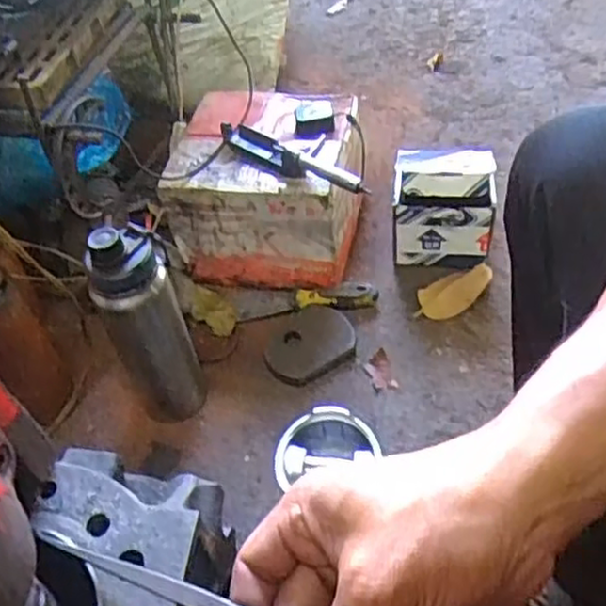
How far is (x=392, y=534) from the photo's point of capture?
0.262m

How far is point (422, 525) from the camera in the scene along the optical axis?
0.258 meters

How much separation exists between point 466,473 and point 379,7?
132.3cm

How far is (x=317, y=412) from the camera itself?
716 millimetres

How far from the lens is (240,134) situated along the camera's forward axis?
0.860 m

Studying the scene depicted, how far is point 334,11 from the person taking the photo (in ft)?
4.704

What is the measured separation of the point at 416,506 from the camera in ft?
0.862

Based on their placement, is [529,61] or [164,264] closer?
[164,264]

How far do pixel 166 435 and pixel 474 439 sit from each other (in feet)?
1.927

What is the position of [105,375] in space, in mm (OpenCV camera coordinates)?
(-242, 89, 866)

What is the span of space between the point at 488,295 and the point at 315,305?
8.54 inches

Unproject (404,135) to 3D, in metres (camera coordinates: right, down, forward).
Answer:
(0.165, -0.275, 1.146)

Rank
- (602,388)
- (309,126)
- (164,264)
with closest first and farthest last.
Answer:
(602,388)
(164,264)
(309,126)

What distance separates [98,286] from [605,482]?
49.7 centimetres

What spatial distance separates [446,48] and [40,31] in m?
0.787

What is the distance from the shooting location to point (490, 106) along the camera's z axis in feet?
3.785

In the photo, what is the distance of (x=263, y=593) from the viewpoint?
29.8 centimetres

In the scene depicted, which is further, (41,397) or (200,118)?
(200,118)

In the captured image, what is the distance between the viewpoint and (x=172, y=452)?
808mm

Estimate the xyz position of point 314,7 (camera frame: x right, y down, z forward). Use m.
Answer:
(0.025, -0.621, 1.447)

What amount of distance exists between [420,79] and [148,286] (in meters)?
0.755

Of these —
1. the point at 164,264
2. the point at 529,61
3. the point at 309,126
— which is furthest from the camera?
the point at 529,61
